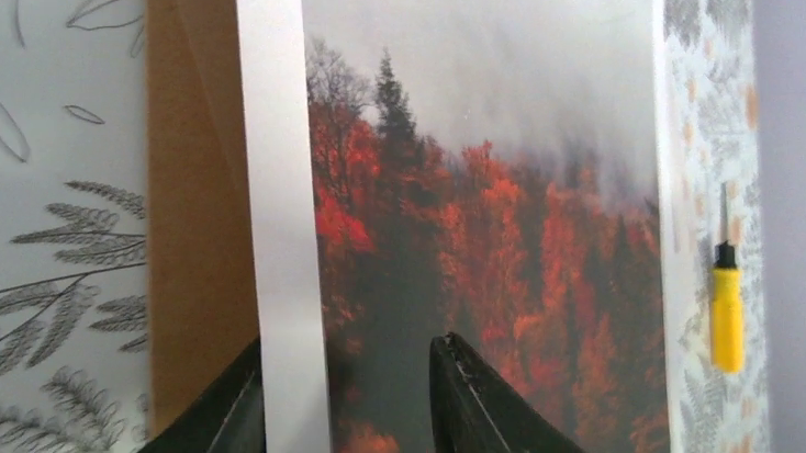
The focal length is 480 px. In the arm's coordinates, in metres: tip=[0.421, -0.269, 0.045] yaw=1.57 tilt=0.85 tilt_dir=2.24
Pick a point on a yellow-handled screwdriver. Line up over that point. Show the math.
Yellow-handled screwdriver: at (726, 274)
Spot straight below the gripper: (302, 341)
Gap right in the picture ≈ 0.390 m
Gap up in the picture ≈ -0.023 m, after correcting for the viewing angle (in raw pixels, the point is above the landing spot)
Picture right, in the arm's axes = (cos(yaw), sin(yaw)) = (cos(1.57), sin(1.57)) = (0.001, 1.000)
Picture up, in the arm's axes = (-sin(yaw), cos(yaw)) = (-1.000, 0.001)
Move = gap right × picture right + gap up × picture up = 0.390 × (0.001, 1.000) + (-0.023) × (-1.000, 0.001) = (0.023, 0.390) m
Target = tip + move = (0.421, -0.269) + (0.023, 0.390) = (0.444, 0.121) m
Length of the move = √(0.023² + 0.390²) = 0.391 m
Lined up already (within 0.02 m)? 0.391 ≥ 0.02, so no
